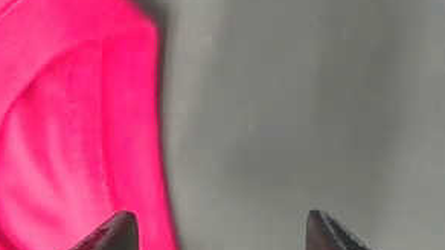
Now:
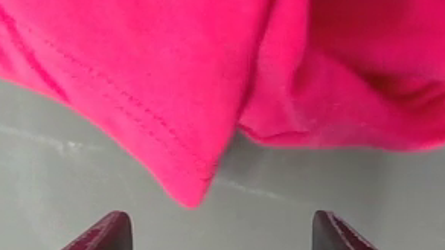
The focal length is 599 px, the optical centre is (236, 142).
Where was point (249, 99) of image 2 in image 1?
moved
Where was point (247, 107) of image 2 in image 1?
moved
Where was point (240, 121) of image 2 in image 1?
moved
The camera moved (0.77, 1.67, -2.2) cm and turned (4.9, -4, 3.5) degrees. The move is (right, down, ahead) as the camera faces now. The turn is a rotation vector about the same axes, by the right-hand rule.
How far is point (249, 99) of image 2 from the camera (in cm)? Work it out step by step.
In image 1: it moved, so can't triangulate
Depth ≈ 15.1 cm
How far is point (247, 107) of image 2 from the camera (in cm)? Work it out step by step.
In image 1: it moved, so can't triangulate
Depth ≈ 15.3 cm
